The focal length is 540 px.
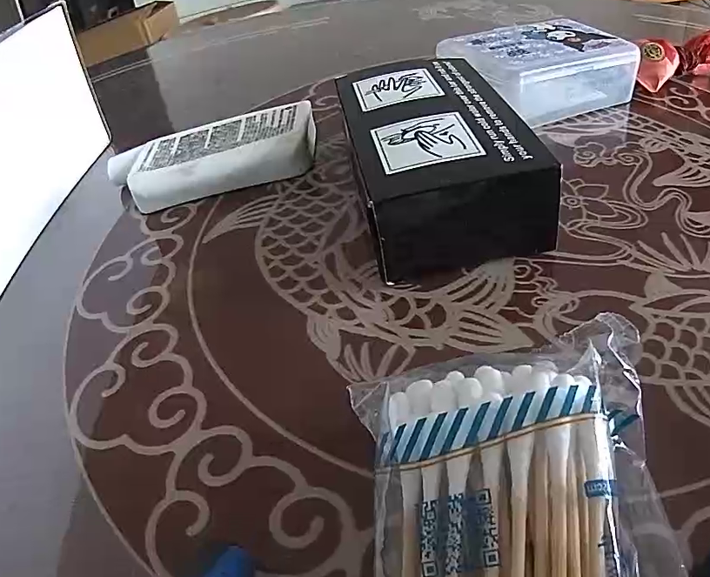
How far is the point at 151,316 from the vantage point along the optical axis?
186mm

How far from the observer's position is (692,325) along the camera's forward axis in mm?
140

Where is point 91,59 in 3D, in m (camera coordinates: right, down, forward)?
(-1.488, -1.297, 2.511)

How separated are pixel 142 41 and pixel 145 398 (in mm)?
2866

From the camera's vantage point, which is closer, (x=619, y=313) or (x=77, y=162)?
(x=619, y=313)

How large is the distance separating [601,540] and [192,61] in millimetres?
450

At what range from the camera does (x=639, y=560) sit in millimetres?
96

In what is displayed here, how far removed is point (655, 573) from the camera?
9.3 cm

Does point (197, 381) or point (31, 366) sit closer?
point (197, 381)

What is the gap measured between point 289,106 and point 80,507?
19.1cm

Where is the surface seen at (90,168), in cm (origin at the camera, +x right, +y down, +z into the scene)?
(-16.5, -7.9, 29.9)

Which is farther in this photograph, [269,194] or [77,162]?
[77,162]

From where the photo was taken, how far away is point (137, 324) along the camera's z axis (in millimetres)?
184

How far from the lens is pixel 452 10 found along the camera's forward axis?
402mm

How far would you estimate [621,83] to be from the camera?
9.31 inches

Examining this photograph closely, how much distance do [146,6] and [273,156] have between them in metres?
2.918

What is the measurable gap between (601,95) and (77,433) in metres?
0.267

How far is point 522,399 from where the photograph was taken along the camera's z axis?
0.100 meters

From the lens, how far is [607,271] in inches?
6.34

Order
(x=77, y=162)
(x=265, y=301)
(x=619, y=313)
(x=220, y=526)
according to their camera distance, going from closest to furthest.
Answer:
(x=220, y=526)
(x=619, y=313)
(x=265, y=301)
(x=77, y=162)

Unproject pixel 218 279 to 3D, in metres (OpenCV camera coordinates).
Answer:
(-0.050, -0.004, 0.191)

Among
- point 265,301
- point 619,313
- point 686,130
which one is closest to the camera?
point 619,313

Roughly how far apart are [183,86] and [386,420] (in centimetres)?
34.0
